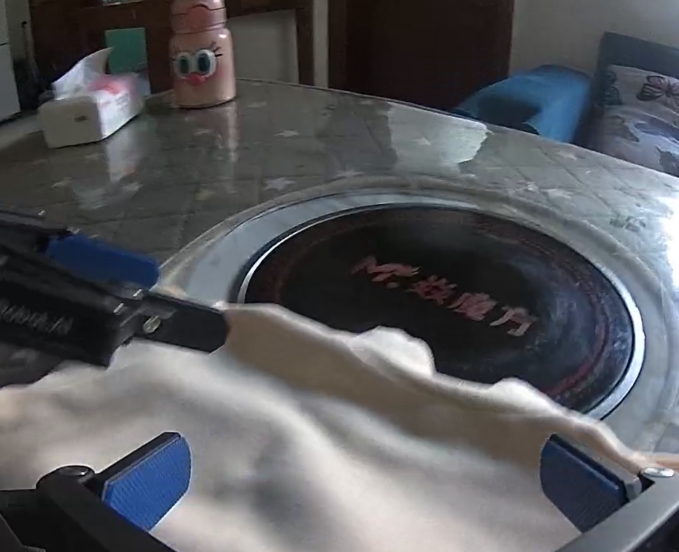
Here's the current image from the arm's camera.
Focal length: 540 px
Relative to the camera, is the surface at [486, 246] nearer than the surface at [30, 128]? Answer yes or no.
yes
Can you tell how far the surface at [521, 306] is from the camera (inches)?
11.7 inches
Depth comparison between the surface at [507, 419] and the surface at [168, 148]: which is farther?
the surface at [168, 148]
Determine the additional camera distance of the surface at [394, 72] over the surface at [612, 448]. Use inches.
89.4 inches
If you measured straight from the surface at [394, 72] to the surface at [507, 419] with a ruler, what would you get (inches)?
97.6 inches
